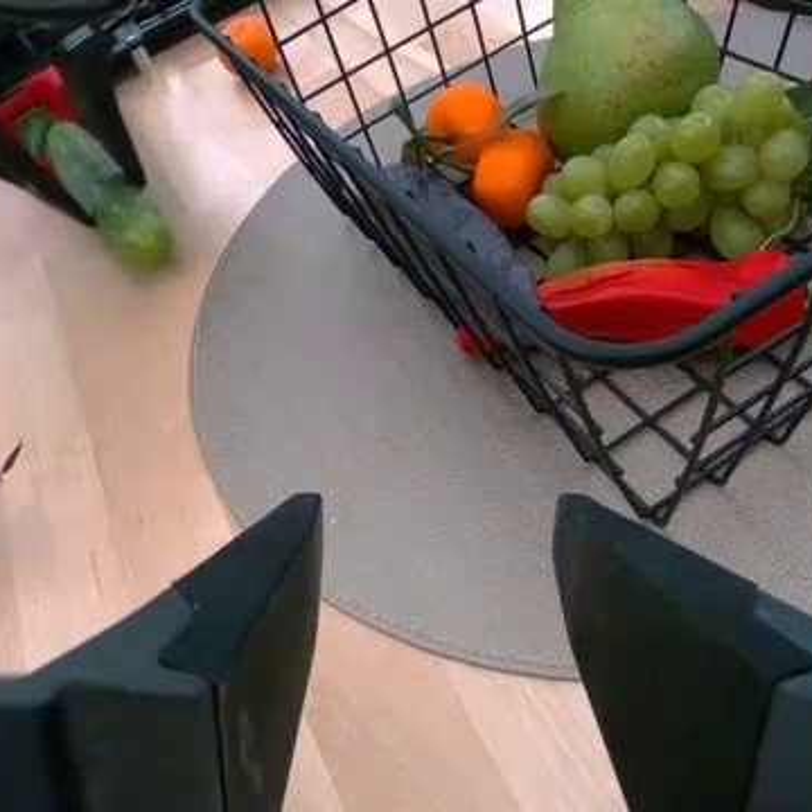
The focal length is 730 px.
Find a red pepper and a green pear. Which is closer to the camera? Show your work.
Red pepper: at (671, 294), depth ≈ 26.2 cm
Green pear: at (623, 55), depth ≈ 29.9 cm
Compare the depths: 26.2 < 29.9
Closer: red pepper
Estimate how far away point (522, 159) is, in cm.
33.6
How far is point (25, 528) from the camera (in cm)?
32.9
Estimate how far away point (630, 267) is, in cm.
27.6
